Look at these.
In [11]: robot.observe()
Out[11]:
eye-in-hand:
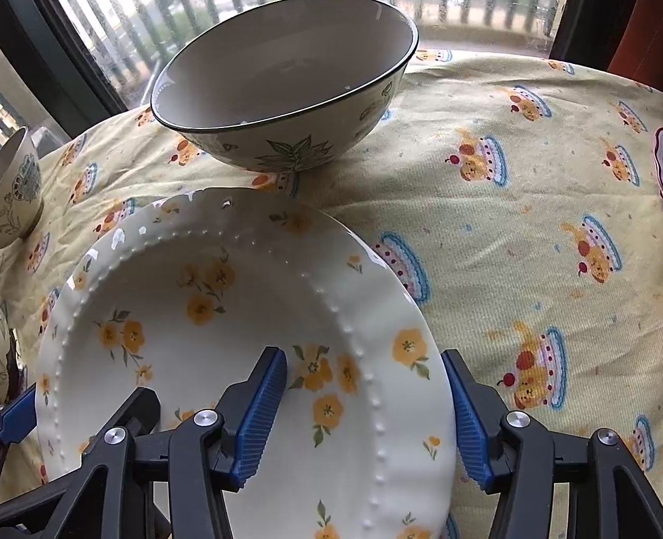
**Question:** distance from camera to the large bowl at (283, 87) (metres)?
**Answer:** 0.164 m from the camera.

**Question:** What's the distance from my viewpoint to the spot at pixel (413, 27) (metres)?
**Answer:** 0.111 m from the camera.

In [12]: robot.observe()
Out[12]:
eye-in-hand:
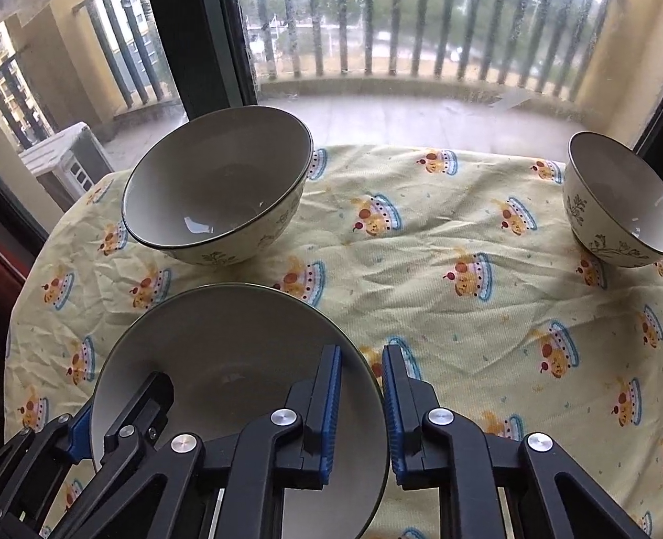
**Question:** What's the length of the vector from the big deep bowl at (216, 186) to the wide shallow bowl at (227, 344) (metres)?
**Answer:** Best guess: 0.132 m.

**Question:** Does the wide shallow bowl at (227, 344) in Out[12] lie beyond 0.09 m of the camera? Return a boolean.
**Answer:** True

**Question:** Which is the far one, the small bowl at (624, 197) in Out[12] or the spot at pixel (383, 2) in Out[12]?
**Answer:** That's the spot at pixel (383, 2) in Out[12].

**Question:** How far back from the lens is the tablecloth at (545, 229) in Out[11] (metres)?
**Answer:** Approximately 0.139 m.

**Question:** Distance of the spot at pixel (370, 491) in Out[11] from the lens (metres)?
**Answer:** About 0.084 m.

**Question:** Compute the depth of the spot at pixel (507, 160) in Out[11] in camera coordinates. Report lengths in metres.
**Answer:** The camera is 0.157 m from the spot at pixel (507, 160) in Out[11].

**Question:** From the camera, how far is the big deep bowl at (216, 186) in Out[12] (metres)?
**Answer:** The camera is 0.224 m from the big deep bowl at (216, 186) in Out[12].

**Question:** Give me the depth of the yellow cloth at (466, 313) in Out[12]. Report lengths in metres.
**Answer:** It's roughly 0.194 m from the lens.

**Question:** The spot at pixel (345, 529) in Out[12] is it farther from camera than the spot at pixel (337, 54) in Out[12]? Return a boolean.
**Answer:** False

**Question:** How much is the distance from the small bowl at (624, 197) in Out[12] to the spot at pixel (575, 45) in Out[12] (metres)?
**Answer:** Approximately 0.294 m.

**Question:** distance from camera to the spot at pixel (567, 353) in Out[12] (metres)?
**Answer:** It's 0.172 m away.

